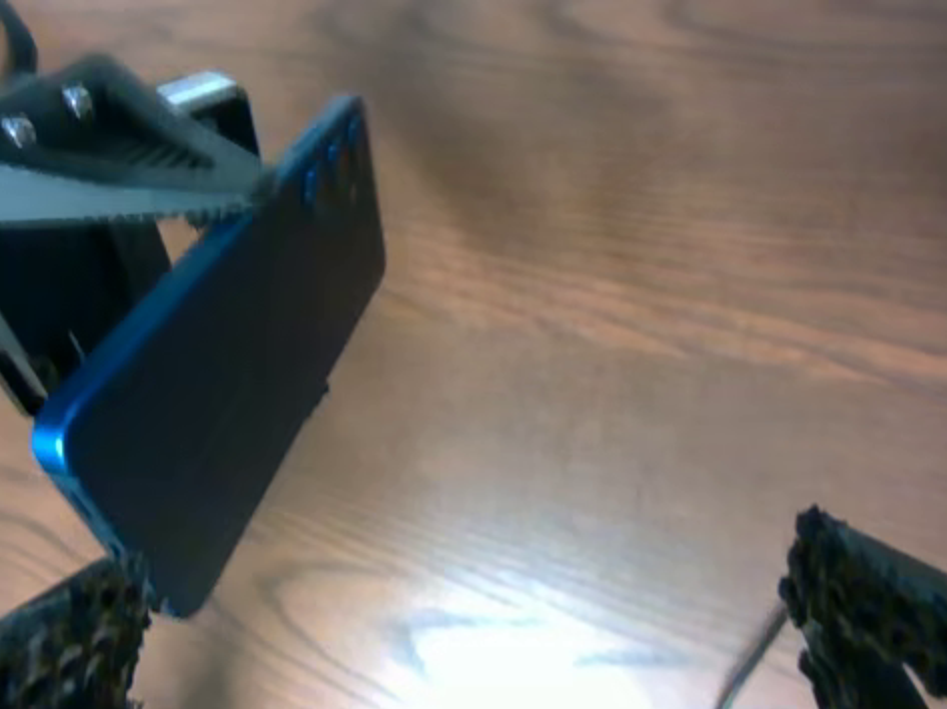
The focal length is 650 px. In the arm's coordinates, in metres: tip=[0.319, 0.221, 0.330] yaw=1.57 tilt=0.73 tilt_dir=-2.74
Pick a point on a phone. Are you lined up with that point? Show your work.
Phone: pixel (179, 409)
Going straight down, the gripper lands at: (622, 535)
Gap right in the image ~ -0.068 m
Gap up in the image ~ 0.033 m
Image right, in the arm's axes = (cos(yaw), sin(yaw)) = (cos(1.57), sin(1.57)) = (0.001, 1.000)
Image up, in the arm's axes = (-sin(yaw), cos(yaw)) = (-1.000, 0.001)
Move = gap right * image right + gap up * image up = -0.068 * (0.001, 1.000) + 0.033 * (-1.000, 0.001) = (-0.033, -0.068) m
Target = tip + move = (0.319, 0.221) + (-0.033, -0.068) = (0.286, 0.153) m
Distance to move = sqrt((-0.033)**2 + (-0.068)**2) = 0.076 m
Lined up (within 0.02 m)? 0.076 >= 0.02, so no
